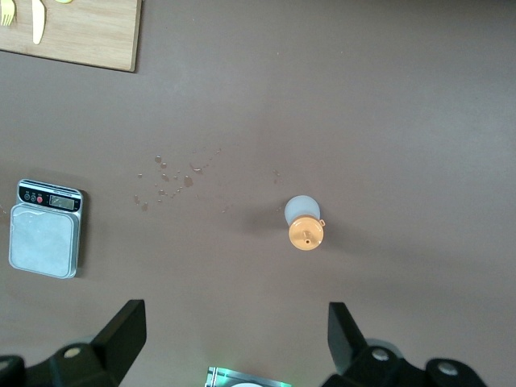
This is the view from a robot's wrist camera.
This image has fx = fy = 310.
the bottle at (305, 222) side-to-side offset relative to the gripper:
8.2 cm right
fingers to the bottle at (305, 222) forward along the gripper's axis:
30.9 cm
